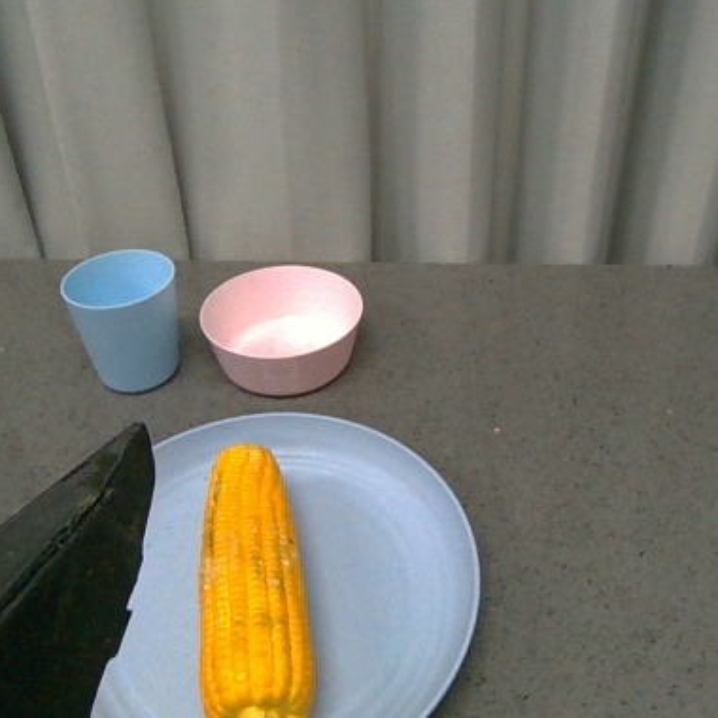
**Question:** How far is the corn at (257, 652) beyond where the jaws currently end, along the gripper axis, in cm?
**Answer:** 11.8

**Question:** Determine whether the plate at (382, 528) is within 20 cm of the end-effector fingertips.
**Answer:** No

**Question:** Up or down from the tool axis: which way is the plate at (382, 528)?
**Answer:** down

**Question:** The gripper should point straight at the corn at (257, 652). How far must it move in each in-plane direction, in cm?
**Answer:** 6.3 left, 22.8 down

